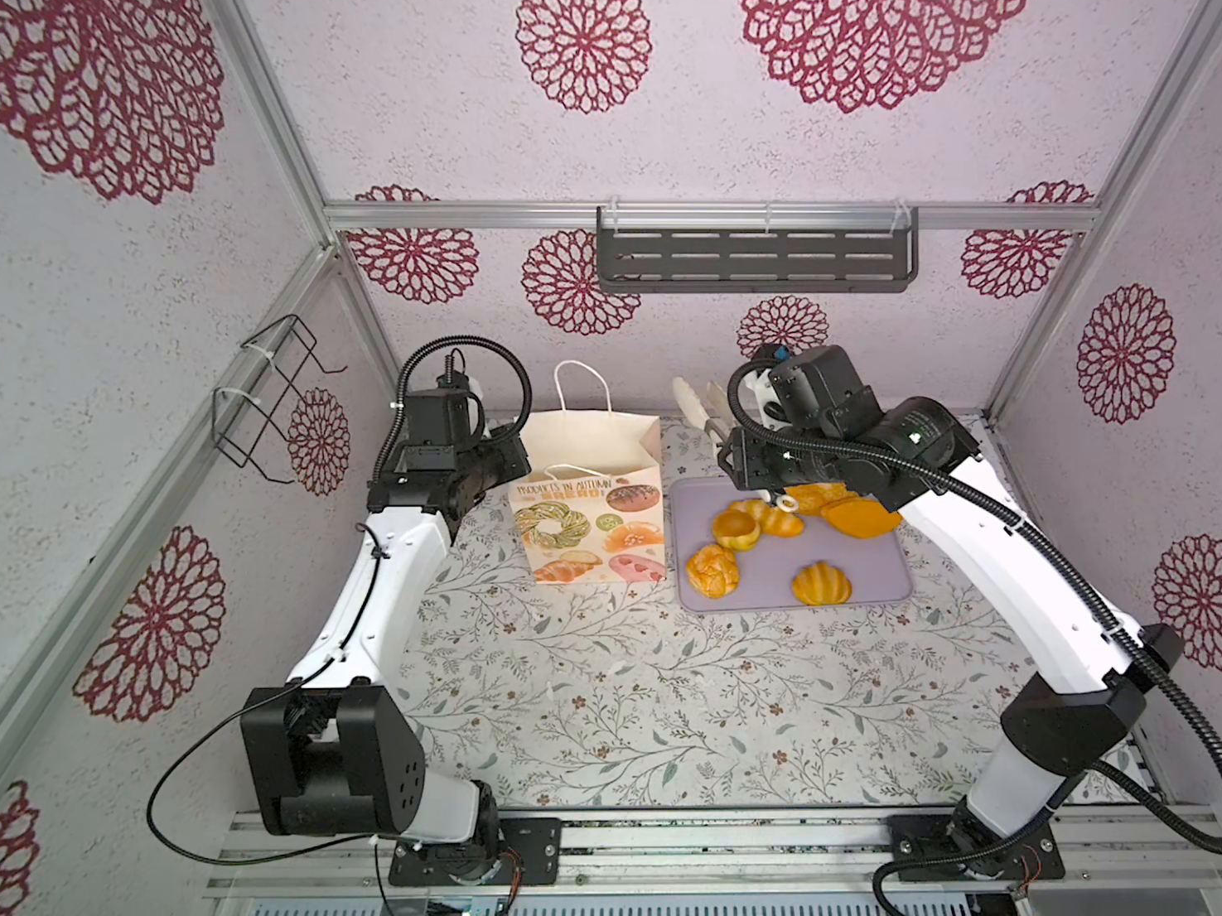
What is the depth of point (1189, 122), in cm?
81.3
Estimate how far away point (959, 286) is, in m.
1.077
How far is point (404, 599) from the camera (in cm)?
50.3
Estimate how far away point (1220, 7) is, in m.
0.737
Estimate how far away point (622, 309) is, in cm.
110.4
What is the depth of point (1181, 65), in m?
0.786
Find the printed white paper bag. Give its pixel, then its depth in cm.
(587, 508), 86.5 cm
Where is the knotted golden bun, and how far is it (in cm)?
(713, 571), 96.7 cm
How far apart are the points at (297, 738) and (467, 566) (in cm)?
57.0
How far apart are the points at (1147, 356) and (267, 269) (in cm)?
125.0
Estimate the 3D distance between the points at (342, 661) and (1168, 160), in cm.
116.7
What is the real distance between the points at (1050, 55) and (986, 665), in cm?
83.7
